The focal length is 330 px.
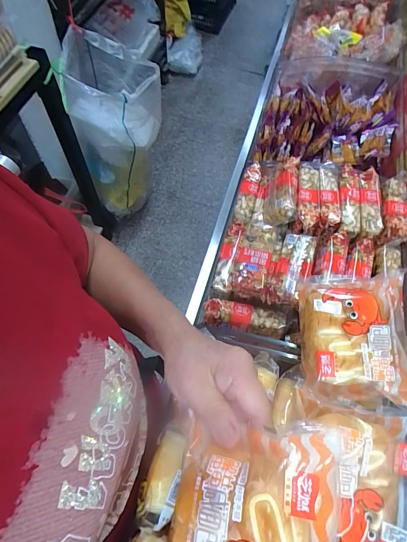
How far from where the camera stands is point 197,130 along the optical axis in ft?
6.316

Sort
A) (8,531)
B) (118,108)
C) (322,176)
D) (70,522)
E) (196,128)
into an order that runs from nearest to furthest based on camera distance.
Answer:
(8,531), (70,522), (322,176), (118,108), (196,128)

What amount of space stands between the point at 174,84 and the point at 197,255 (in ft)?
4.379

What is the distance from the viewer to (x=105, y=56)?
1.080 metres

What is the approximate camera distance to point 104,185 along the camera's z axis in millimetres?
1281

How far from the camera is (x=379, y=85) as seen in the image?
2.104 ft

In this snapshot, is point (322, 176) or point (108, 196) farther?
point (108, 196)

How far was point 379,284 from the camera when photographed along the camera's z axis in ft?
1.170

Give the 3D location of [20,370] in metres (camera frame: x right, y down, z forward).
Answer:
(-0.114, 0.062, 0.205)

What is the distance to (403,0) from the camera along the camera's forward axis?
0.798 metres

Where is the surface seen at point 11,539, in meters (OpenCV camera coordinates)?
(-0.111, 0.156, 0.190)

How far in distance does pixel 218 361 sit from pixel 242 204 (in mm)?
306

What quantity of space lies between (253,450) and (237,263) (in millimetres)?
229

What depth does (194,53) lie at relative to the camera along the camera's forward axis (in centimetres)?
218.2

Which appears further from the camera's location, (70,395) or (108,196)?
(108,196)

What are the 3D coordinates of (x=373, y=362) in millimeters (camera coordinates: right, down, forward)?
(162, 88, 313)

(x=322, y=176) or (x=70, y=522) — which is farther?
(x=322, y=176)

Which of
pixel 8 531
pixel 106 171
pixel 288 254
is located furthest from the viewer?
pixel 106 171

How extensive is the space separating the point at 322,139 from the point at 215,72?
209.3 cm

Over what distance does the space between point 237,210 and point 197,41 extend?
230.2 centimetres

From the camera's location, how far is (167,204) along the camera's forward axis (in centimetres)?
161.3

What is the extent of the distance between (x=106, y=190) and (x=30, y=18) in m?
0.563

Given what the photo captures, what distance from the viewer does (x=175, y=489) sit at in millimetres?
310
